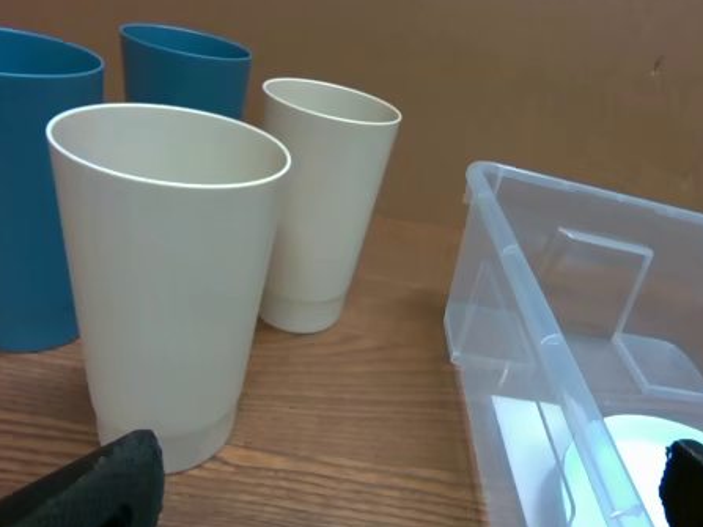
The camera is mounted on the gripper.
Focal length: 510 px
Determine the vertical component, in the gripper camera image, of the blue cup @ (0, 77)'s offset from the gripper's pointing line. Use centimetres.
5 cm up
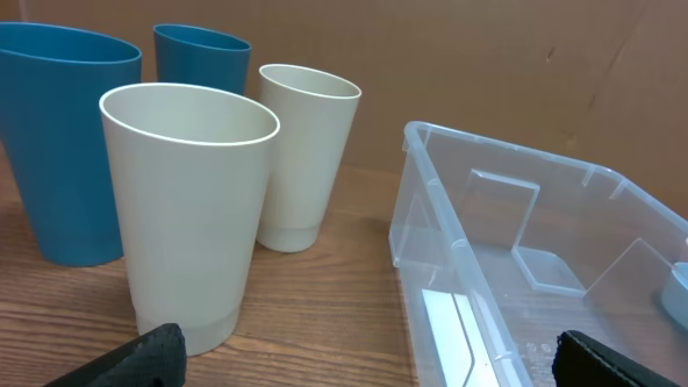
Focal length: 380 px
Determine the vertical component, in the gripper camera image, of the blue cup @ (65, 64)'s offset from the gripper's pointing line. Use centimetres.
5 cm up
